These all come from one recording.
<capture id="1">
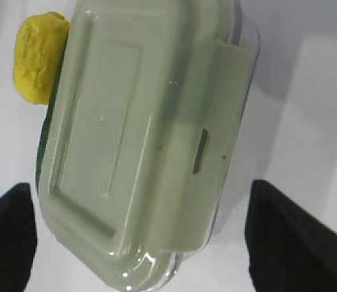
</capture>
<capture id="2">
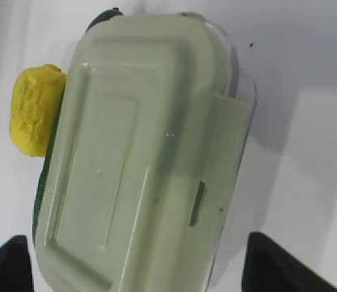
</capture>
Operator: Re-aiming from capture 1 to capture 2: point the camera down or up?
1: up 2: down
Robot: 1
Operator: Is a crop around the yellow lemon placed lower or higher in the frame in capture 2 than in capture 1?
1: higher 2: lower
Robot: 2
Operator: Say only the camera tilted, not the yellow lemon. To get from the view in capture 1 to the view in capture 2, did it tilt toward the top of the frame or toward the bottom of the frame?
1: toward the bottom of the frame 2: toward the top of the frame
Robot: 2
